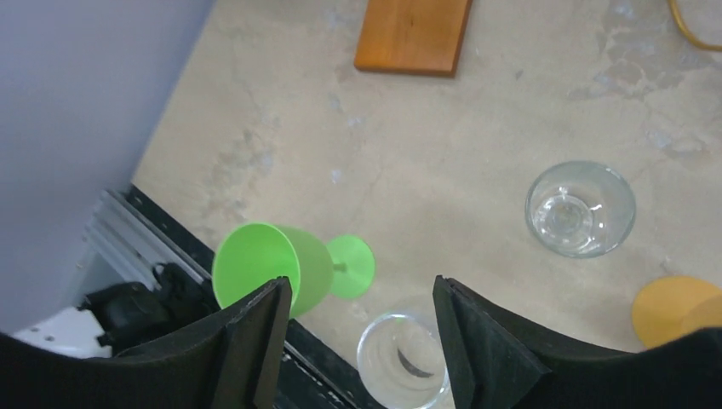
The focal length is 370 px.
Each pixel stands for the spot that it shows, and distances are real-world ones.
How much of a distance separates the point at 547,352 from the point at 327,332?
40.0cm

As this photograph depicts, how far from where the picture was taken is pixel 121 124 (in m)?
0.57

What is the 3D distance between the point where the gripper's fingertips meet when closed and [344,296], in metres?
0.30

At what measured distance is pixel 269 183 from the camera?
496mm

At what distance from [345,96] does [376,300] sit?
25.2 centimetres

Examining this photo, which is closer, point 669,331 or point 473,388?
point 473,388

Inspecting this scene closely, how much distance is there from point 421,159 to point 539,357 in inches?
14.37

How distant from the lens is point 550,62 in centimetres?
37.7

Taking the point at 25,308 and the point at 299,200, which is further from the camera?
the point at 25,308

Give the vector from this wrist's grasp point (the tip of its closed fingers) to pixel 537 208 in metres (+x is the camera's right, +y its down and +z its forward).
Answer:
(0.161, -0.036, 0.197)

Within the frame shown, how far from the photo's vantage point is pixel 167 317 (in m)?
0.41

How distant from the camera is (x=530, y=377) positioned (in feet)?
0.20

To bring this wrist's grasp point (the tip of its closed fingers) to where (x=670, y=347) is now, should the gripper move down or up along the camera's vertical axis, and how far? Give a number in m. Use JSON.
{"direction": "up", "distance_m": 0.022}

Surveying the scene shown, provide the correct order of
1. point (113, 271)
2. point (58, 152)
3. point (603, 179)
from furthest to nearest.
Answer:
point (113, 271) → point (58, 152) → point (603, 179)

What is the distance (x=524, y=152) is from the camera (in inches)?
14.83

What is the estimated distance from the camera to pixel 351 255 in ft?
1.44

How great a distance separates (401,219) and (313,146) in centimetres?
15.2

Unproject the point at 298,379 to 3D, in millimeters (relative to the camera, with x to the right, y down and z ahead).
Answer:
(-83, 206, 443)

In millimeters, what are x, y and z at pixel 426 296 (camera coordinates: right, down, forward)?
(63, 96, 400)

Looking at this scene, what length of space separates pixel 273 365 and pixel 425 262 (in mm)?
306

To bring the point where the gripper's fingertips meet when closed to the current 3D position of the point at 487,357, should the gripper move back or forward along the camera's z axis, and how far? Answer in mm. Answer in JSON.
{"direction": "back", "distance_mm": 64}

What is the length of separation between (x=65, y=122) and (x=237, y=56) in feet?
0.84

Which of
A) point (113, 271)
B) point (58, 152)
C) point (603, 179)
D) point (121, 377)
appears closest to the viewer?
point (121, 377)

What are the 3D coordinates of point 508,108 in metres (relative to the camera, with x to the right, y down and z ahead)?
(0.149, -0.105, 0.388)

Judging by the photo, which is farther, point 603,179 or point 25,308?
point 25,308

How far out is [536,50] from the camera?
0.38m

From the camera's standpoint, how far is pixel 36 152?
1.661 feet
